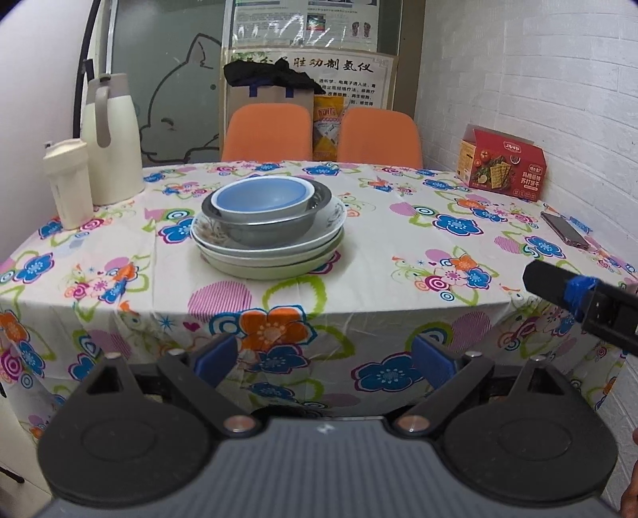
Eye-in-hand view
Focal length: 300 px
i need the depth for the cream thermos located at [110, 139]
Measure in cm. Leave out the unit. 37.9
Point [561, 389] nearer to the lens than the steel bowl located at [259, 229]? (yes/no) yes
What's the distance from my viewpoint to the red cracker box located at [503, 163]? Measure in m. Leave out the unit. 0.636
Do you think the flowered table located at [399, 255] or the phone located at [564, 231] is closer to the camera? flowered table
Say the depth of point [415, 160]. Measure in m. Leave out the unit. 1.184
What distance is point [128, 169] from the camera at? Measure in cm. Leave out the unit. 46.0
